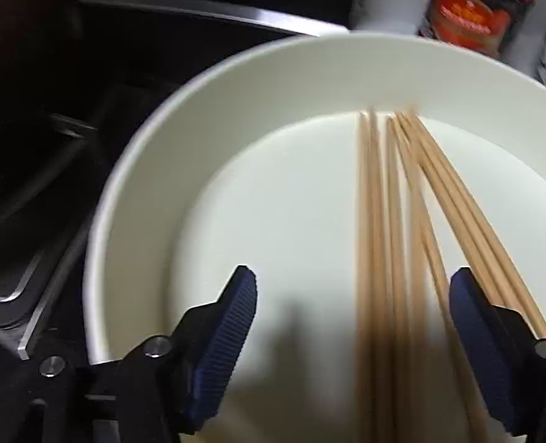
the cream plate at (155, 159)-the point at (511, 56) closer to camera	the cream plate at (155, 159)
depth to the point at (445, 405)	14 centimetres
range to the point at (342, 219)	20 centimetres
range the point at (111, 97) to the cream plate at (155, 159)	8 centimetres
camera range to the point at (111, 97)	21 centimetres
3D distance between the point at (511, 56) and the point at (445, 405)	39 centimetres
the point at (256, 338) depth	16 centimetres
